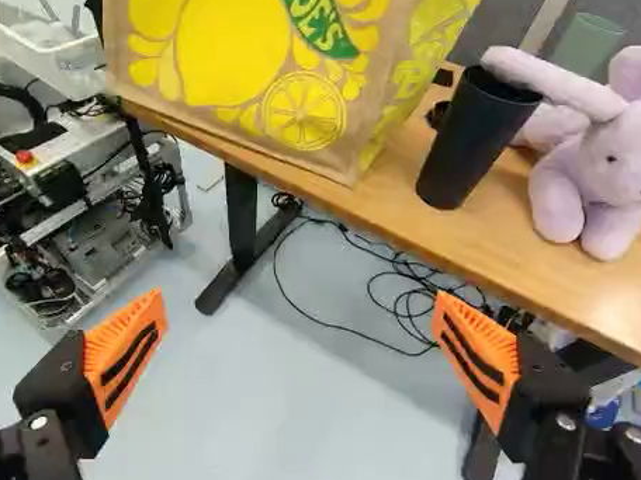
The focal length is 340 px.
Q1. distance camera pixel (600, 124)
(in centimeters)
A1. 40.3cm.

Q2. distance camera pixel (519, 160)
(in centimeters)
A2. 57.2cm.

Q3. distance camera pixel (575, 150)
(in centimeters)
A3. 45.2cm.

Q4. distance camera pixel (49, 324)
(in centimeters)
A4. 82.3cm.

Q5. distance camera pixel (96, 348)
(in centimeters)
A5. 13.0cm.

